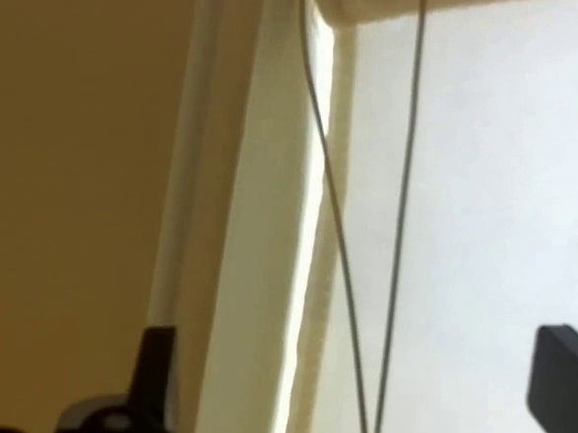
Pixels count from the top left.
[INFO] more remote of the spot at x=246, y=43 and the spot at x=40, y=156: spot at x=40, y=156
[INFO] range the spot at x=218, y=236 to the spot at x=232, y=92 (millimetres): 35
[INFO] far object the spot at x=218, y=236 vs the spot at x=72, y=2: spot at x=72, y=2
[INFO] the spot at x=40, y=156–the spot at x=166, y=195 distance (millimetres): 53
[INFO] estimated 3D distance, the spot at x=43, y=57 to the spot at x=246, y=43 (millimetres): 75
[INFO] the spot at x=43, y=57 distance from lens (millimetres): 215
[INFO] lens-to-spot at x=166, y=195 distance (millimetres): 183
